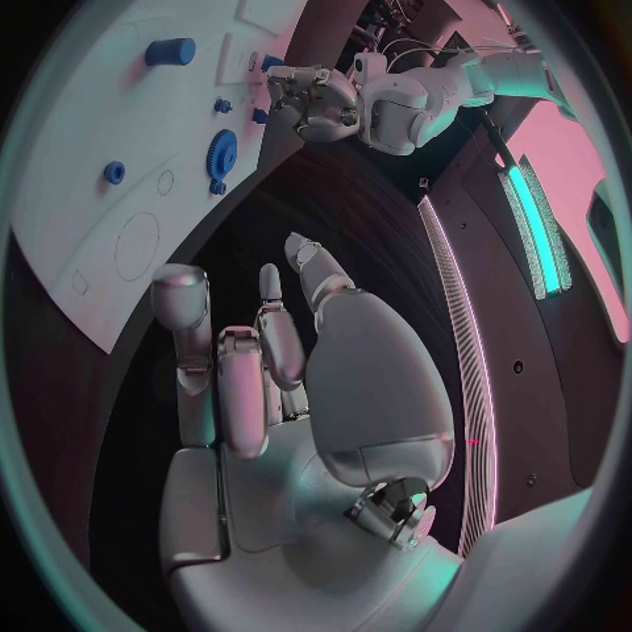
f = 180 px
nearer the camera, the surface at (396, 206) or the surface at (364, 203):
The surface at (364, 203).
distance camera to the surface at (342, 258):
93.8 cm.
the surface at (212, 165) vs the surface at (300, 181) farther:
The surface at (300, 181).
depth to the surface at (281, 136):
38.0 cm.
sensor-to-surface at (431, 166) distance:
214.3 cm.
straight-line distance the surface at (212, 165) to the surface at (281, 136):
30.8 cm.
